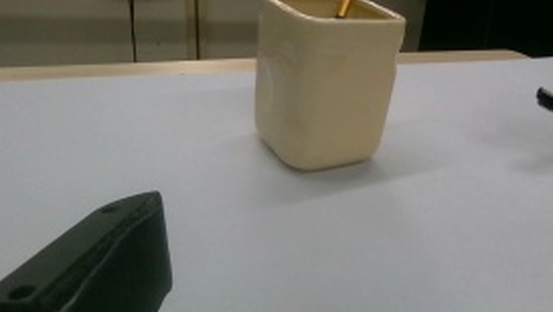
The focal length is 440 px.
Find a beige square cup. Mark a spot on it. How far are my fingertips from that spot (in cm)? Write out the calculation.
Where the fingertips would meet: pixel (373, 203), depth ~ 11.2 cm
Beige square cup: pixel (325, 80), depth ~ 27.6 cm
Ahead = object depth - fingertip depth = 27.6 - 11.2 = 16.4 cm
Right of the fingertips ~ -1.5 cm
Down from the fingertips ~ -6.8 cm
Distance = sqrt(ahead**2 + right**2 + down**2) = sqrt(16.4**2 + (-1.5)**2 + (-6.8)**2) = 17.8 cm
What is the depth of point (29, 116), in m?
0.34
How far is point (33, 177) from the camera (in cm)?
27.5
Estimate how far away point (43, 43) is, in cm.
124.6
